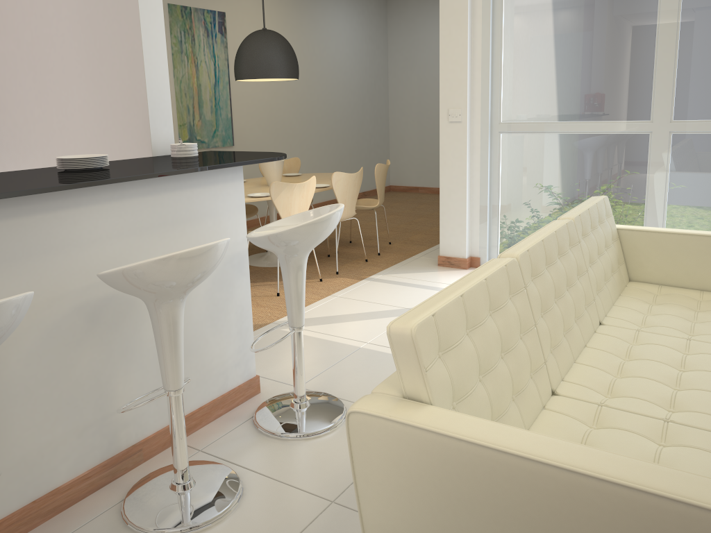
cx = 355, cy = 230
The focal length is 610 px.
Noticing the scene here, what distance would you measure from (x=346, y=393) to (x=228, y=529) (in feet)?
3.60

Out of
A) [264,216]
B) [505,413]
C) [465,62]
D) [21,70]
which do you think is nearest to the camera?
[505,413]

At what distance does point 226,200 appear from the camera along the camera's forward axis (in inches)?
113

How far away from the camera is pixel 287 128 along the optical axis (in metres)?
8.10

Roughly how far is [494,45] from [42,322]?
4.14 metres

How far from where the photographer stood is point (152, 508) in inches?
87.2

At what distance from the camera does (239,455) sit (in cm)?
262

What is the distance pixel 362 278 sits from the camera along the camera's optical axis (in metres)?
5.26

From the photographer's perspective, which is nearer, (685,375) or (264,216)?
(685,375)

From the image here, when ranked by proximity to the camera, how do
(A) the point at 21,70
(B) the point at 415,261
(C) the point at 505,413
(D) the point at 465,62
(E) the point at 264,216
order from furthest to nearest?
1. (E) the point at 264,216
2. (B) the point at 415,261
3. (D) the point at 465,62
4. (A) the point at 21,70
5. (C) the point at 505,413

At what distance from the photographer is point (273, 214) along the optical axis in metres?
5.91

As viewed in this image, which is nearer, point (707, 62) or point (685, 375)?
point (685, 375)

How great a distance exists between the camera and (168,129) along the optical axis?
3343 millimetres

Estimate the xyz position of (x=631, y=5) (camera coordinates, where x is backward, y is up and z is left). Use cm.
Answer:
(-452, 165, -203)

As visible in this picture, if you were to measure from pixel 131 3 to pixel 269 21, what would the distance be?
4.70 metres

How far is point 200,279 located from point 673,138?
3.86 m

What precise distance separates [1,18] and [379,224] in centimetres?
475

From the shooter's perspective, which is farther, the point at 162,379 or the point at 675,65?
the point at 675,65

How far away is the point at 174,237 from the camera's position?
2636mm

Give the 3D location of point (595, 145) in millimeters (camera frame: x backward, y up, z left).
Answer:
(-4826, 666, -1883)

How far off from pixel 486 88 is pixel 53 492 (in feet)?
13.9

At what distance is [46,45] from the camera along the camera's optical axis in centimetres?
359

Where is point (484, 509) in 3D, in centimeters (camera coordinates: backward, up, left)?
(-131, -60, -28)
